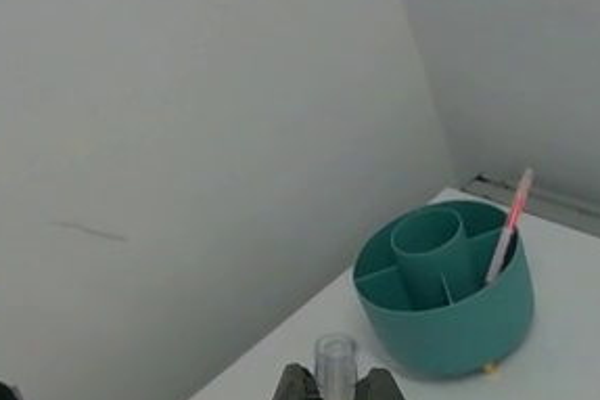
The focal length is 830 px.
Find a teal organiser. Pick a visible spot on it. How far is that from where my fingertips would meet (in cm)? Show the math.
Where the fingertips would meet: pixel (340, 391), depth ≈ 14.9 cm
Teal organiser: pixel (446, 327), depth ≈ 65.7 cm
Forward = object depth − fingertip depth = 65.7 − 14.9 = 50.8 cm
Right of the fingertips ≈ 7.8 cm
Down from the fingertips ≈ 2.9 cm
Distance = √(forward² + right² + down²) = √(50.8² + 7.8² + 2.9²) = 51.5 cm
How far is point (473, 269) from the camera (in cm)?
68.9
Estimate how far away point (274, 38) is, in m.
0.854
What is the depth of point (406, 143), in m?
1.006
